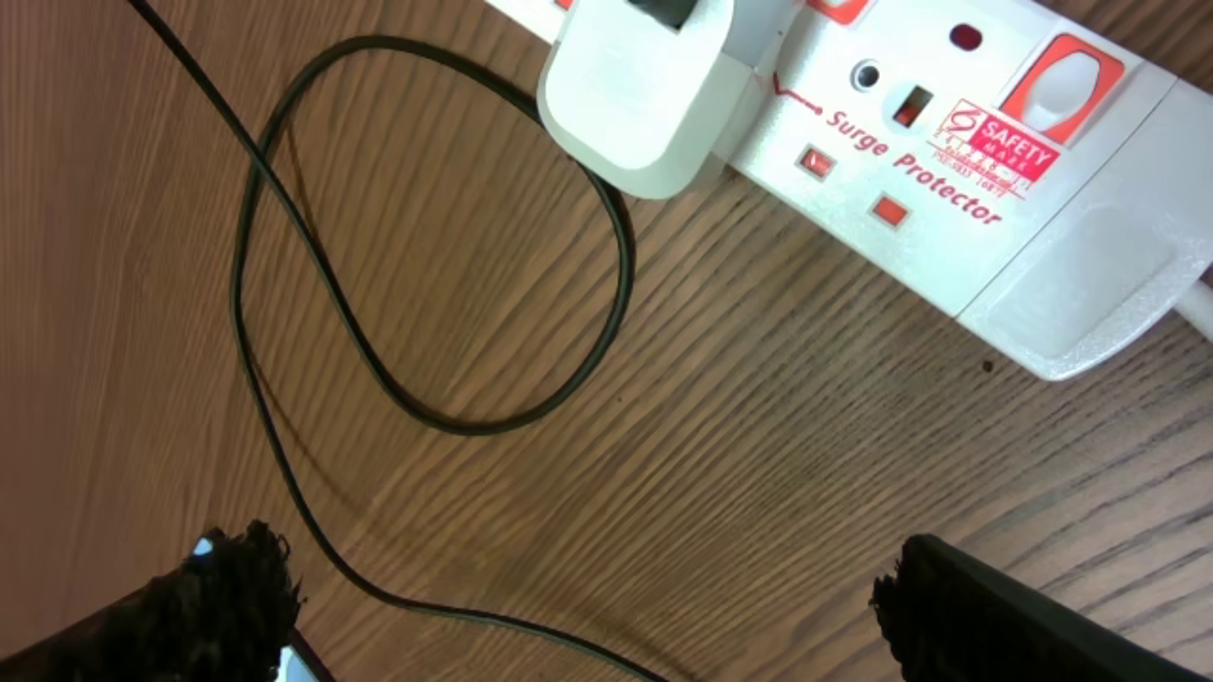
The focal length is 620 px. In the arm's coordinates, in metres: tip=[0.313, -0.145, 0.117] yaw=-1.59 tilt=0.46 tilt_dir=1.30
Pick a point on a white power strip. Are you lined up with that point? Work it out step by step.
White power strip: at (978, 141)
Where the gripper would land: (769, 337)
Offset right in the image ≈ 0.048 m
Offset up in the image ≈ 0.063 m
Image right, in the arm's axes = (cos(yaw), sin(yaw)) = (cos(-1.59), sin(-1.59)) = (-0.019, -1.000)
Image up, in the arm's axes = (-sin(yaw), cos(yaw)) = (1.000, -0.019)
Move = offset right × image right + offset up × image up = 0.048 × (-0.019, -1.000) + 0.063 × (1.000, -0.019) = (0.062, -0.049) m
Target = tip + move = (0.313, -0.145) + (0.062, -0.049) = (0.375, -0.194) m
Distance to move = √(0.062² + (-0.049)²) = 0.079 m
Lined up (within 0.02 m)? 0.079 ≥ 0.02, so no
